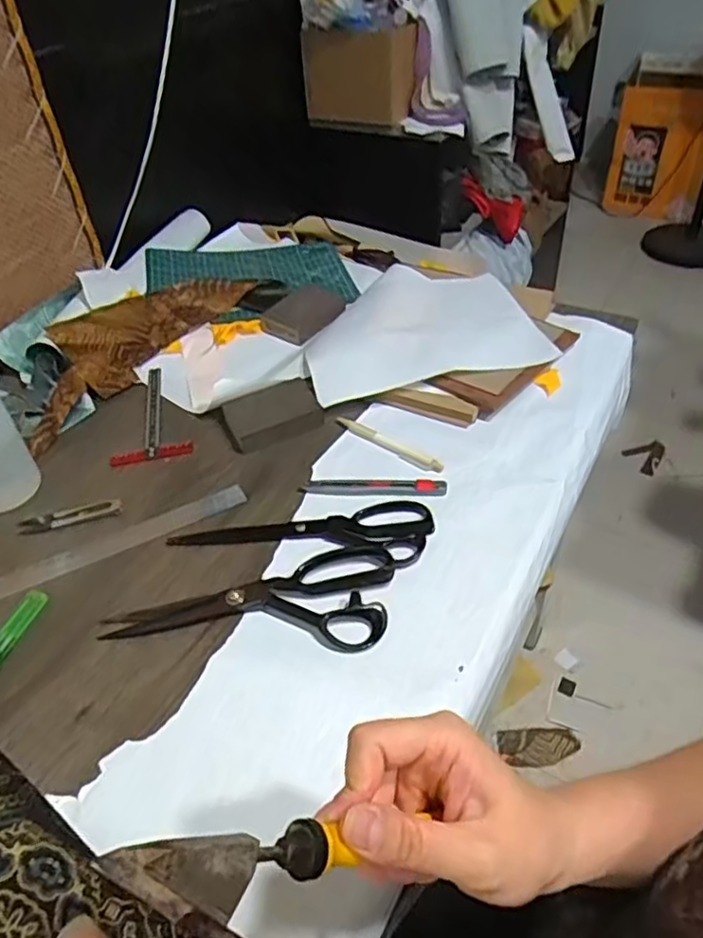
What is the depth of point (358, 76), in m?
1.22
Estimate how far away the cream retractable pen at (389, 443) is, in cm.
69.2
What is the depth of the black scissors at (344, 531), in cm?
61.2
